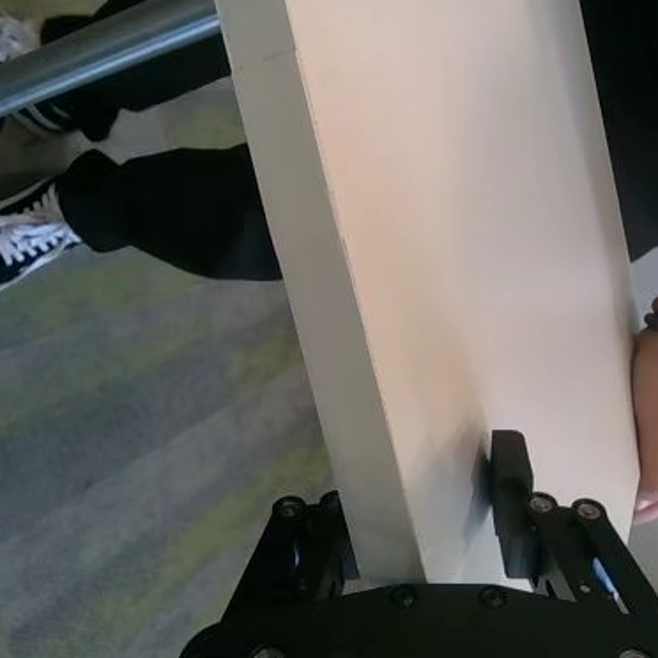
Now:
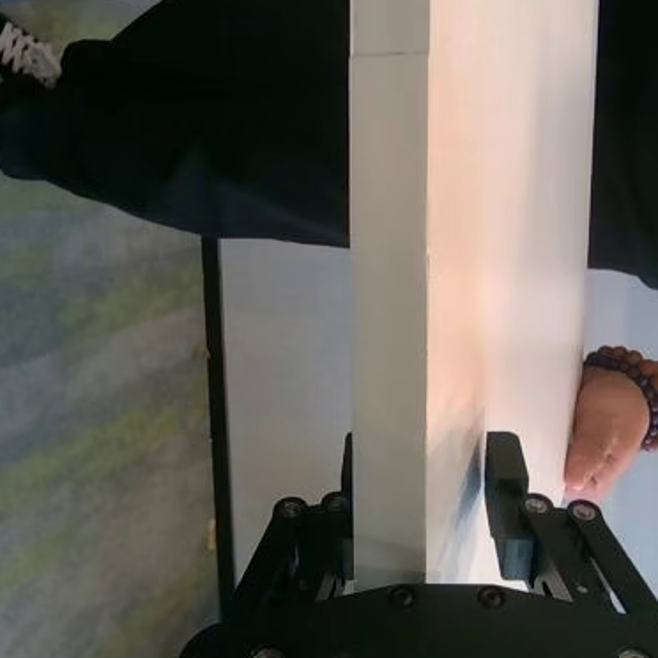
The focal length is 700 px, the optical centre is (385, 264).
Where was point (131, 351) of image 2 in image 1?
[288, 394]
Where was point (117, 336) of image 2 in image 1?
[274, 383]
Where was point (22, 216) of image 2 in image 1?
[182, 293]
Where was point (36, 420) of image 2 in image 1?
[224, 466]
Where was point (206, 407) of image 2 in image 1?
hidden
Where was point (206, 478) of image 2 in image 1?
hidden
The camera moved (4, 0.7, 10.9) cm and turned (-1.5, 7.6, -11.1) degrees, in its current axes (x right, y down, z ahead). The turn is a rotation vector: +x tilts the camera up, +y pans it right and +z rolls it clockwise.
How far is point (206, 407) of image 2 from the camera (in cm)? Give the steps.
Same point in image 1: hidden, so can't triangulate
Estimated depth ≈ 152.6 cm
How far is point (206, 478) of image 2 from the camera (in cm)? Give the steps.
Same point in image 1: hidden, so can't triangulate
Estimated depth ≈ 153.4 cm
